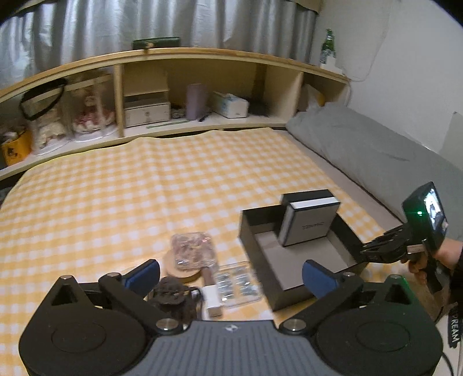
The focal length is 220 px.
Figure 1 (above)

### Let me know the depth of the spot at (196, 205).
That's 48.6 cm.

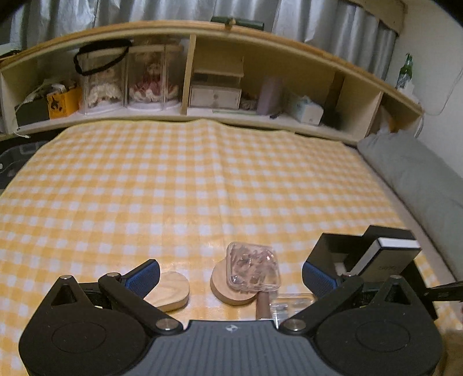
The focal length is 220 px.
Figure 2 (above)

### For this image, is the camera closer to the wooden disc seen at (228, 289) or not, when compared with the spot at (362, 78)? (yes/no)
Yes.

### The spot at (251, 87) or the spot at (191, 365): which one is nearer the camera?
The spot at (191, 365).

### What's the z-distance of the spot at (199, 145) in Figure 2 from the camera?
About 50.9 cm from the camera.

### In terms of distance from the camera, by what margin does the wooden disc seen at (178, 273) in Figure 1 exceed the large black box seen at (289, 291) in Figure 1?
Just about 6.3 cm.

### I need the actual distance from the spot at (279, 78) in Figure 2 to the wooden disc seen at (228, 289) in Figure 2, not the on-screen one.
Close to 69.7 cm.

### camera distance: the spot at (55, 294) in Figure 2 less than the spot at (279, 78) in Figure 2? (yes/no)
Yes.

